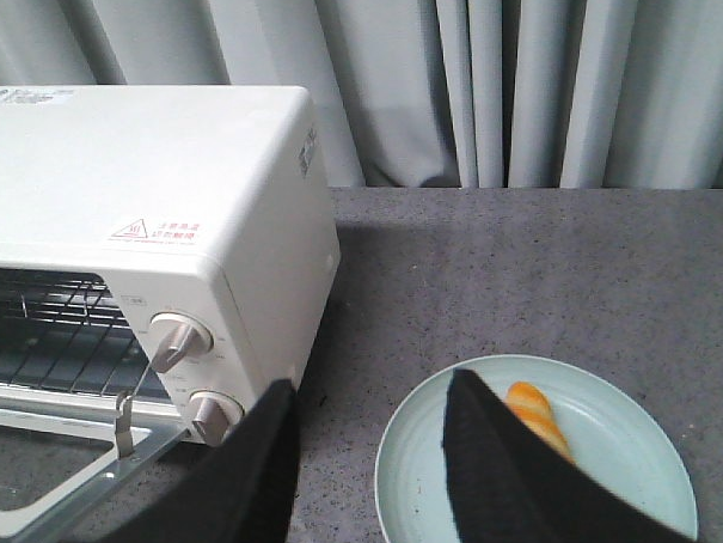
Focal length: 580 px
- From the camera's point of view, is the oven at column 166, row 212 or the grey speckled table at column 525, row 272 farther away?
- The grey speckled table sits farther back.
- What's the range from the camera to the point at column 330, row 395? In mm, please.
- Close to 480mm.
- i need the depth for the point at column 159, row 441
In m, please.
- Around 0.415m.
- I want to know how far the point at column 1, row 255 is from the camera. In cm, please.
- 33.0cm or so.
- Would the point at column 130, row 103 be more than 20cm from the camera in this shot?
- yes
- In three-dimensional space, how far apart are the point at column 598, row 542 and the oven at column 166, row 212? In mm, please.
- I get 321mm.
